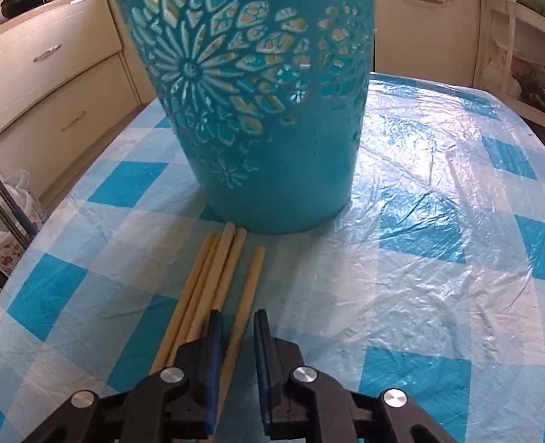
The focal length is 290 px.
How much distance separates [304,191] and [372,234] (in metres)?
0.050

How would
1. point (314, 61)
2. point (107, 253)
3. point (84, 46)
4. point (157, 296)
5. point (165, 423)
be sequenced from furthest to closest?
1. point (84, 46)
2. point (107, 253)
3. point (157, 296)
4. point (314, 61)
5. point (165, 423)

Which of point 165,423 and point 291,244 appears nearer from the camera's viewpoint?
point 165,423

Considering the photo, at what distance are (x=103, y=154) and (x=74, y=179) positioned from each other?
105.0cm

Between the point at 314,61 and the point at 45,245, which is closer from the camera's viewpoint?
the point at 314,61

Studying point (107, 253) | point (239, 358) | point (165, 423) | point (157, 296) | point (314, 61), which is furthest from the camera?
point (107, 253)

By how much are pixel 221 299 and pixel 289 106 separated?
9.2cm

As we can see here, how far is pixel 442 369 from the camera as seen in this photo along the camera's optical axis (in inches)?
4.00

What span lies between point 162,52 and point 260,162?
0.208 ft

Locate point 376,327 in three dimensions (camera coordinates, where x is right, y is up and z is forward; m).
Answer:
(0.049, -0.047, 0.121)

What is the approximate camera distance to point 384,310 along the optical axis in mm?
126

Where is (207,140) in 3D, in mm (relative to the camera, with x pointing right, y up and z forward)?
(-28, 36, 124)

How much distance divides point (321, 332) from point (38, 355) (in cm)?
15.8

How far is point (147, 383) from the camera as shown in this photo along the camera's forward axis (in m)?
0.067

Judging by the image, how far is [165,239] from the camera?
169mm

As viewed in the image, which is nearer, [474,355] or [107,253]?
[474,355]

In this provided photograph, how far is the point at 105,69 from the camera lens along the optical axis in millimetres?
1031

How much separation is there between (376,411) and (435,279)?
0.311ft

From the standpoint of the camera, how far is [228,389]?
105 mm

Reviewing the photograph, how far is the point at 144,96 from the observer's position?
50.11 inches

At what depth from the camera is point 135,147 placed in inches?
10.03

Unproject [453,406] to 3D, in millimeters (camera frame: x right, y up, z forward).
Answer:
(82, -76, 88)

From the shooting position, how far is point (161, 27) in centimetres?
8.1
